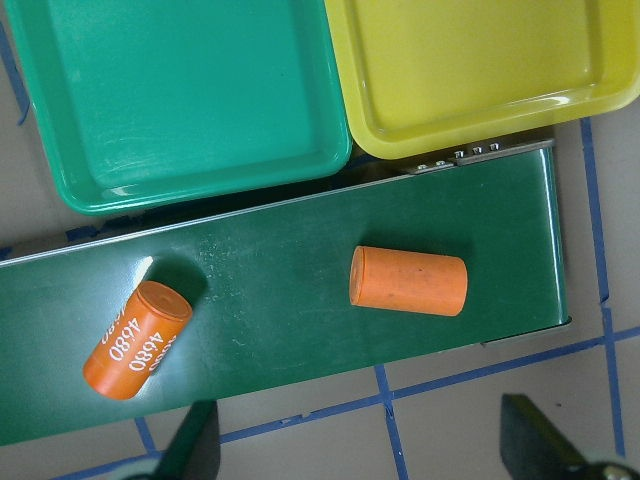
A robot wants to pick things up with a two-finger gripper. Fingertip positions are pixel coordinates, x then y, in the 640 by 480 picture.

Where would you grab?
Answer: [[396, 316], [410, 237]]

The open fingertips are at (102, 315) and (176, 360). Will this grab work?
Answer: Yes

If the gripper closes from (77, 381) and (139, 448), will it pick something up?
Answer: No

